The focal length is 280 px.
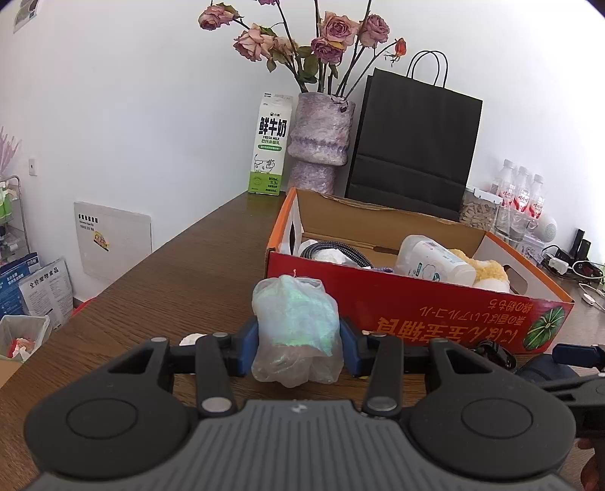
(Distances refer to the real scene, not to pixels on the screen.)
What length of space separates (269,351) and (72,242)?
4.106 feet

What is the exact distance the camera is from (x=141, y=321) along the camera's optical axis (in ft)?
0.656

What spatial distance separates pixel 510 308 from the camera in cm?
19.3

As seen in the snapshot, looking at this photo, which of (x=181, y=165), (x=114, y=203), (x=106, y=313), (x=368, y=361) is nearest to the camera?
(x=368, y=361)

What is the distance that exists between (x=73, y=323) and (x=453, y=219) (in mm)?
671

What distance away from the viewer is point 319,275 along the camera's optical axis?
0.188 m

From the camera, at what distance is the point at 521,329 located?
0.667 ft

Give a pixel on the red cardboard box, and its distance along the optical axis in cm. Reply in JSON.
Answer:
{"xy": [416, 302], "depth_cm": 19.3}

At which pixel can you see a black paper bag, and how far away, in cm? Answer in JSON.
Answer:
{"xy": [412, 151], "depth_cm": 53.3}

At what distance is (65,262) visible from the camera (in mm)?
979

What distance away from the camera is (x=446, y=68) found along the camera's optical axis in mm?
524

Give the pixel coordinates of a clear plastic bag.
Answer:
(297, 332)

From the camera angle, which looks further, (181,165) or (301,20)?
(181,165)

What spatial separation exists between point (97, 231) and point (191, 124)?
57.6 cm

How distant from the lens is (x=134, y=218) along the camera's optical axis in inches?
32.37

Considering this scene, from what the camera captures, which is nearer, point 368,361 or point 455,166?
point 368,361

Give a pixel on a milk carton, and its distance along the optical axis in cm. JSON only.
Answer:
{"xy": [270, 151], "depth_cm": 59.2}

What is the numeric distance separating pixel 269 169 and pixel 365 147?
0.709ft

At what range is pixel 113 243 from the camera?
87.5 cm

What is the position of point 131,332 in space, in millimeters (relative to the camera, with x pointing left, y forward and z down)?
(131, 185, 62)

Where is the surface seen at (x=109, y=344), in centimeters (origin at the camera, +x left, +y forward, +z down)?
(14.2, 16.8, 6.8)
